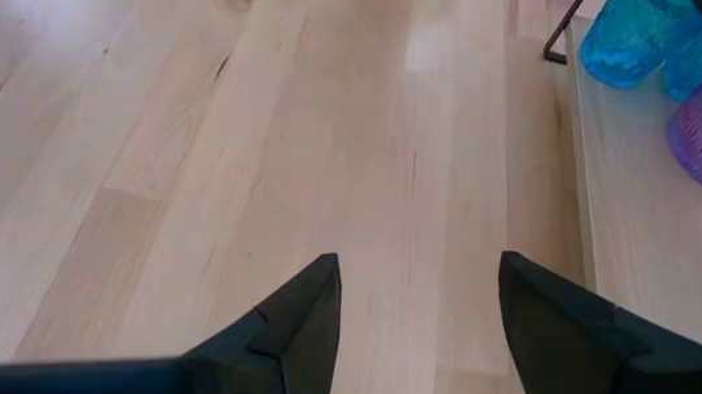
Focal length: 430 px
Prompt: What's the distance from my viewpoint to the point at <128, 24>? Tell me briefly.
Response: Somewhere near 36 centimeters.

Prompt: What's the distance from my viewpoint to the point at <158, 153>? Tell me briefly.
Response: The depth is 31 centimeters.

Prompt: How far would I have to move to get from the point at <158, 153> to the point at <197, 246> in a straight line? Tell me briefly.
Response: approx 8 centimeters

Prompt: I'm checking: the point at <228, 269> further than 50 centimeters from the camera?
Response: nope

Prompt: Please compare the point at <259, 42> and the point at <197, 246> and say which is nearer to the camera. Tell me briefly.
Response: Going with the point at <197, 246>.

